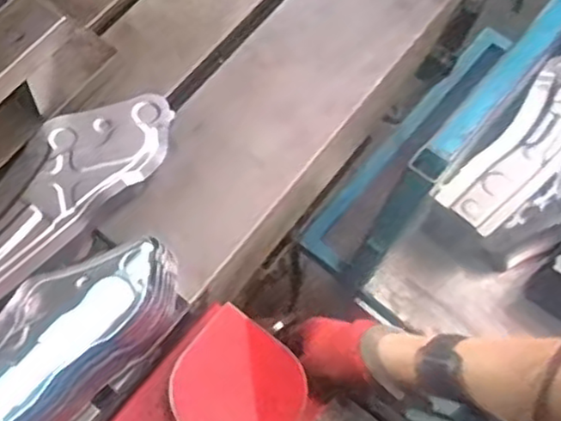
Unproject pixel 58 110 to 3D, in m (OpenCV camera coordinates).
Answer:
(-0.258, -0.117, 0.742)

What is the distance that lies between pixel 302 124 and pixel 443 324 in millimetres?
510

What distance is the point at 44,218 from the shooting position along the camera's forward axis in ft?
2.163

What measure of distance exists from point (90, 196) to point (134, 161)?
64mm

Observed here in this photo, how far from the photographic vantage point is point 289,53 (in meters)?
0.863

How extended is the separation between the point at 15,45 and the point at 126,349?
1.060ft

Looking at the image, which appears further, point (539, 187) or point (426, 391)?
point (539, 187)

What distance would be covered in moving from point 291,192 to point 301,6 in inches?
10.30

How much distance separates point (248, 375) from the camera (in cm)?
61.9

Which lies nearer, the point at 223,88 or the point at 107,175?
the point at 107,175

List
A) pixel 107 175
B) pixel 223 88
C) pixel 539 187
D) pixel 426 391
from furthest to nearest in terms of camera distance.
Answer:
pixel 539 187
pixel 223 88
pixel 107 175
pixel 426 391

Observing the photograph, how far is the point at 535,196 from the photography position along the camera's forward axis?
1193 mm

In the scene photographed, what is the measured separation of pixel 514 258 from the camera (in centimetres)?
119.7

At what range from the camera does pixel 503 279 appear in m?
1.227

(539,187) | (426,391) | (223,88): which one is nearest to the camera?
(426,391)

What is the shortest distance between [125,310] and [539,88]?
35.39 inches

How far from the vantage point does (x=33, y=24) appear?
64.2 centimetres

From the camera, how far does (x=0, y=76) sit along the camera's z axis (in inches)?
25.00

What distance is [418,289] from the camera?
120.2 centimetres

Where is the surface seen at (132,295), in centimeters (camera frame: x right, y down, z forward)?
(-12.9, 7.4, 56.8)

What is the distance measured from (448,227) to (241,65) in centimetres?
58.1

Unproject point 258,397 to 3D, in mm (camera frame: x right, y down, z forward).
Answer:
(-23, 168, 611)
